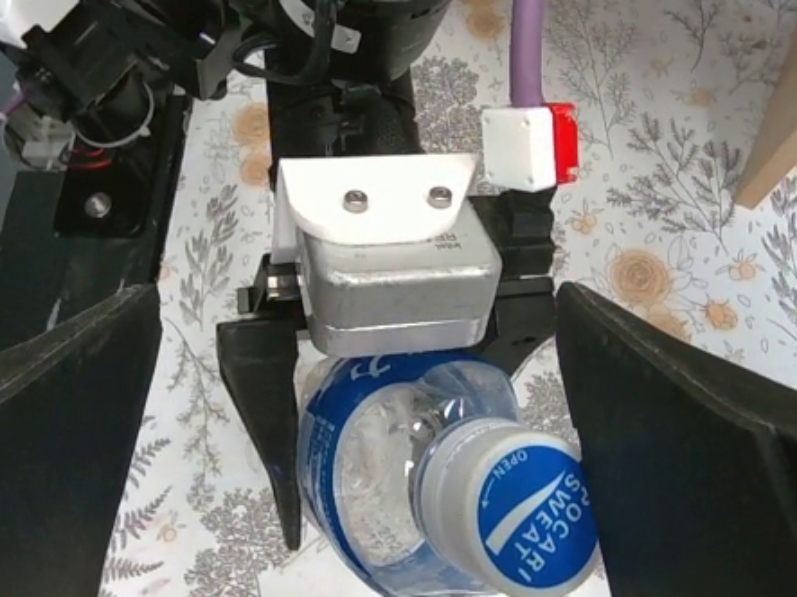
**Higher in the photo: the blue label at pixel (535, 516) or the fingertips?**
the fingertips

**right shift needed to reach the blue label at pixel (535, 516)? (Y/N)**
Y

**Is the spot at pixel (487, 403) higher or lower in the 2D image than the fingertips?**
lower

